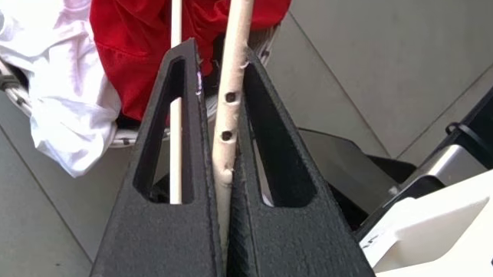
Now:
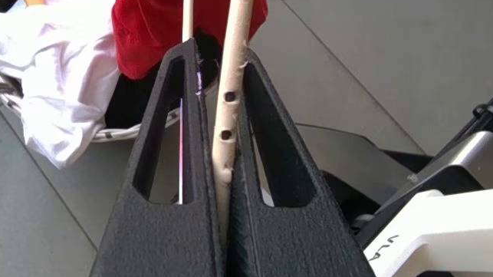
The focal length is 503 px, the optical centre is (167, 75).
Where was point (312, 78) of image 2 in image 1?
[289, 66]
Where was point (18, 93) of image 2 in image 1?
[24, 87]
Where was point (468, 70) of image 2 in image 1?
[426, 69]
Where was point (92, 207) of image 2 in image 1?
[66, 186]
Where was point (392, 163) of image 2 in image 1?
[376, 170]
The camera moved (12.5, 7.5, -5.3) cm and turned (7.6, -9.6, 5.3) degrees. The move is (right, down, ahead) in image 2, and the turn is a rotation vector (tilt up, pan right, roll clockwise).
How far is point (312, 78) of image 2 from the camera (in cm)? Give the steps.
Match in image 1: (289, 66)
Lens distortion: small
Without the rotation = (289, 66) rotated by (-7.6, 9.6, -5.3) degrees = (386, 118)
Parallax in x = 386 - 312 = 74 px
Pixels from centre = 386 - 167 = 219 px
Depth = (focal length · move right - pixels from centre · move ahead) / parallax = (503 · 12.5 - 219 · (-5.3)) / 74 = (6287.5 - (-1160.7)) / 74 = 7448.2 / 74 = 100.7 cm
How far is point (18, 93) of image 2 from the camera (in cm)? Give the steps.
Match in image 1: (24, 87)
Lens distortion: small
Without the rotation = (24, 87) rotated by (-7.6, 9.6, -5.3) degrees = (115, 162)
Parallax in x = 115 - 18 = 97 px
Pixels from centre = 115 - 167 = -52 px
Depth = (focal length · move right - pixels from centre · move ahead) / parallax = (503 · 12.5 - (-52) · (-5.3)) / 97 = (6287.5 - 275.6) / 97 = 6011.9 / 97 = 62.0 cm
